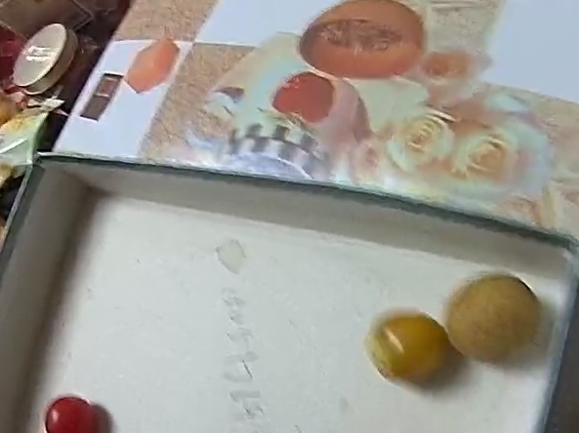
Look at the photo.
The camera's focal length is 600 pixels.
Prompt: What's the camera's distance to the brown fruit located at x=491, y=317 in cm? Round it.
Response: Depth: 16 centimetres.

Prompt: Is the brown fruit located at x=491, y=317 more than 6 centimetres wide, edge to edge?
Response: no

